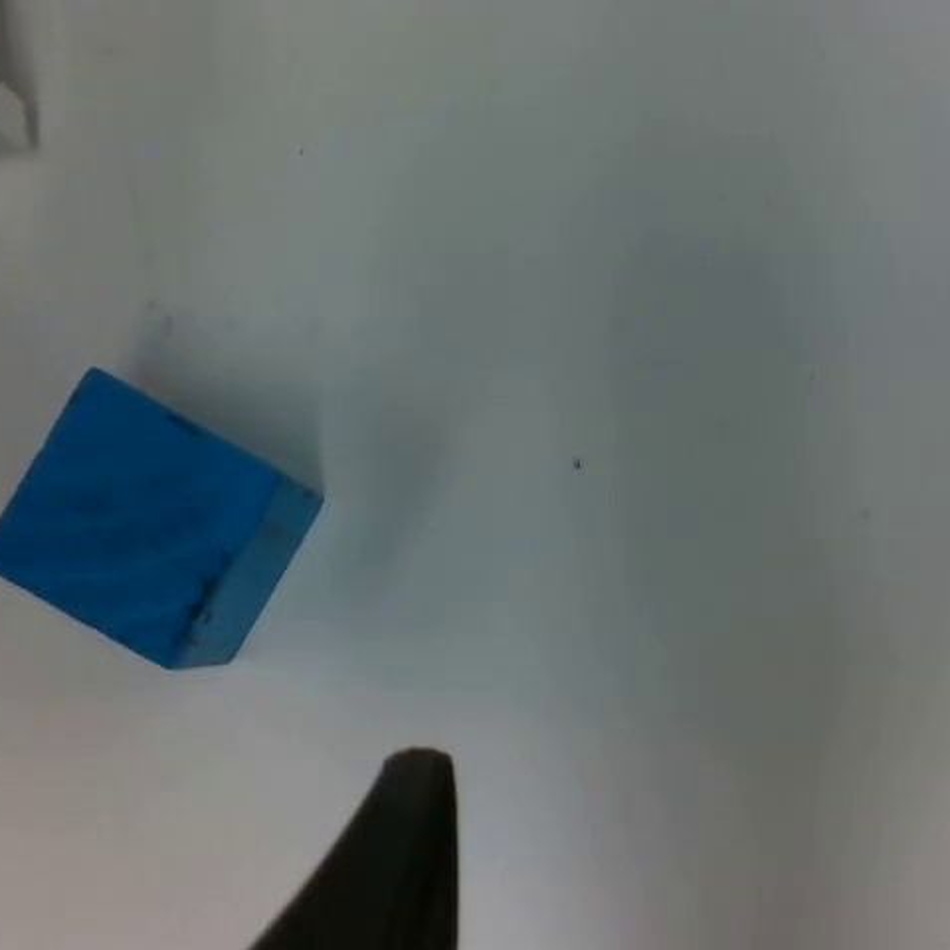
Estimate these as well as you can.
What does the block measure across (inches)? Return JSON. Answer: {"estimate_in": 2.6}
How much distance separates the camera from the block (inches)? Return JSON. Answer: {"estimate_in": 10.3}
